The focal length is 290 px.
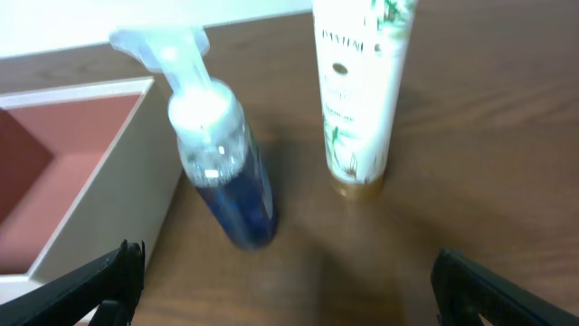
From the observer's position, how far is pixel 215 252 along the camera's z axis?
247 millimetres

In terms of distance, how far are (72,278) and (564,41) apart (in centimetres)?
52.3

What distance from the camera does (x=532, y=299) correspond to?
0.064 m

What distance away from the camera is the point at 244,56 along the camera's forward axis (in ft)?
1.545

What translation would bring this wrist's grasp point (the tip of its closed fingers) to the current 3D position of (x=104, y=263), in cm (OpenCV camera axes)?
(-5.0, -0.7, -1.5)

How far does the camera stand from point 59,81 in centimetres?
52.4

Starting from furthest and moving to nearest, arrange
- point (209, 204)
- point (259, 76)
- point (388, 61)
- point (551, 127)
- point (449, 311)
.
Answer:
point (259, 76) → point (551, 127) → point (209, 204) → point (388, 61) → point (449, 311)

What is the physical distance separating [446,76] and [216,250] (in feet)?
1.070

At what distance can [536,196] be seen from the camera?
233 mm

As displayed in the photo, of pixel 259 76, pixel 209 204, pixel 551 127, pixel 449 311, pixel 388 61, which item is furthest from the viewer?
pixel 259 76

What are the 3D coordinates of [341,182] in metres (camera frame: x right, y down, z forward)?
(0.047, 0.018, 0.250)

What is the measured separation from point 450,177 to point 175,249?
25.0 cm

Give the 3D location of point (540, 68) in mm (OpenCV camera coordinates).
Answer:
(292, -107, 335)

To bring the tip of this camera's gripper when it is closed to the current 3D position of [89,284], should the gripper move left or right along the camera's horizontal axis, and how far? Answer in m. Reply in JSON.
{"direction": "left", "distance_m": 0.049}

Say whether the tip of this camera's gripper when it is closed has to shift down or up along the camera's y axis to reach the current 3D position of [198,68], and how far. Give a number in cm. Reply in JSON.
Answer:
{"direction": "up", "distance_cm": 8.4}

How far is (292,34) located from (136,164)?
359mm

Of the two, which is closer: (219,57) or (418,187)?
(418,187)

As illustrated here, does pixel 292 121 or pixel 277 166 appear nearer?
pixel 277 166

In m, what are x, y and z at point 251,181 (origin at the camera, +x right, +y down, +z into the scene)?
(-0.024, 0.013, 0.195)

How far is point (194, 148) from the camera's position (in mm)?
170

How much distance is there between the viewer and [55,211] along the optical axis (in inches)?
12.17

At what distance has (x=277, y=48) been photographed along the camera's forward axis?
18.49 inches

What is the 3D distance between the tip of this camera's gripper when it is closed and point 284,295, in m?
0.136

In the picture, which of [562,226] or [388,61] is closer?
[388,61]

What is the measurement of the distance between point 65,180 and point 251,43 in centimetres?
33.9

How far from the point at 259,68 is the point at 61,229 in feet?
1.093

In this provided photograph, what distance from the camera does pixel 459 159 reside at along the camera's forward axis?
269mm
